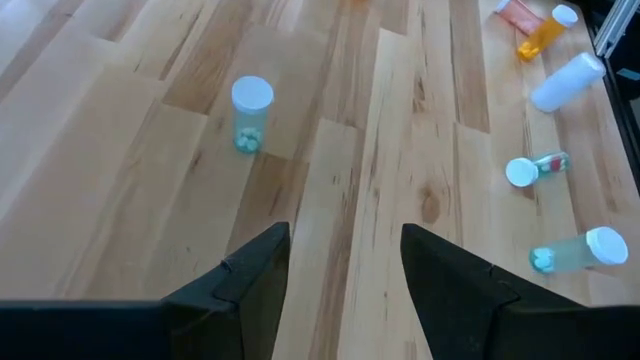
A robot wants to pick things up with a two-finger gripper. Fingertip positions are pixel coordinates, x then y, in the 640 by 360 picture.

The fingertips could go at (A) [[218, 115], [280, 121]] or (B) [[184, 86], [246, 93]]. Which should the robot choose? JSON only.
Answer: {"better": "A", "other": "finger_hits_object"}

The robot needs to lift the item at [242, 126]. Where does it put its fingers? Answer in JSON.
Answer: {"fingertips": [[216, 115], [282, 122]]}

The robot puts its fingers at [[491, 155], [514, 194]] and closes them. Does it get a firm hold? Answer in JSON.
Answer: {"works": false, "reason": "slips"}

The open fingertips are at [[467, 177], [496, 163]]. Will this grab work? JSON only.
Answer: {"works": false, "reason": "misses"}

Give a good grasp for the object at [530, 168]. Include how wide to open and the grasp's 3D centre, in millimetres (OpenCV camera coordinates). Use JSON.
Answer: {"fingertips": [[504, 156], [527, 195]], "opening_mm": 43, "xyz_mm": [188, -7, 312]}

